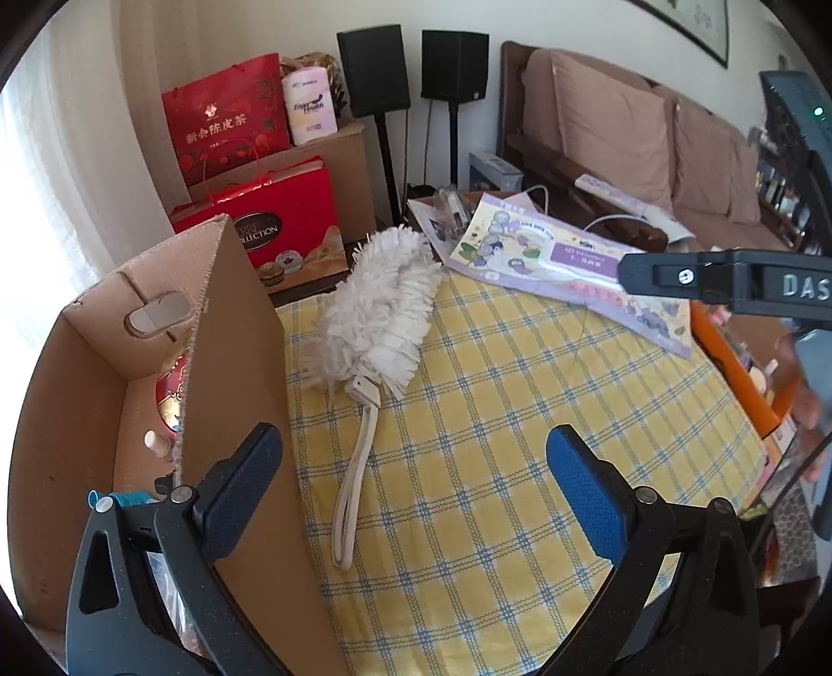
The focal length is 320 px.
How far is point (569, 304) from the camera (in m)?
0.326
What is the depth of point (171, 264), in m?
0.221
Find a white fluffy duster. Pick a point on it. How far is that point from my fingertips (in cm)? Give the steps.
Where the fingertips would meet: pixel (412, 418), depth ≈ 13.1 cm
White fluffy duster: pixel (374, 325), depth ≈ 24.4 cm
Ahead = object depth - fingertip depth = 24.4 - 13.1 = 11.3 cm
Right of the fingertips ≈ -3.0 cm
Down from the fingertips ≈ -4.2 cm
Straight-line distance = sqrt(ahead^2 + right^2 + down^2) = sqrt(11.3^2 + (-3.0)^2 + (-4.2)^2) = 12.4 cm
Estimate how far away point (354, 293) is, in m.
0.257
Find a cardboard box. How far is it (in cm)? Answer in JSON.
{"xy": [342, 151], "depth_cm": 56.0}
